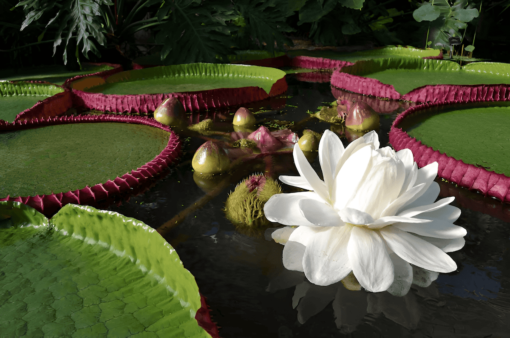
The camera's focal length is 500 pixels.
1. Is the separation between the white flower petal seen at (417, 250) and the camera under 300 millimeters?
nope
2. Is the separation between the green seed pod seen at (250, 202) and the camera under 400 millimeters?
nope
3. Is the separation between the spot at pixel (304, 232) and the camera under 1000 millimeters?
yep
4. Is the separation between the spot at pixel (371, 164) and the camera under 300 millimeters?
nope
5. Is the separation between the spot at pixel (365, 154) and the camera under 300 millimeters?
nope
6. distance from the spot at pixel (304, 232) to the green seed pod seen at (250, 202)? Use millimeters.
approximately 163 millimeters
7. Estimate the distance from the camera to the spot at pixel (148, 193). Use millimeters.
approximately 935 millimeters
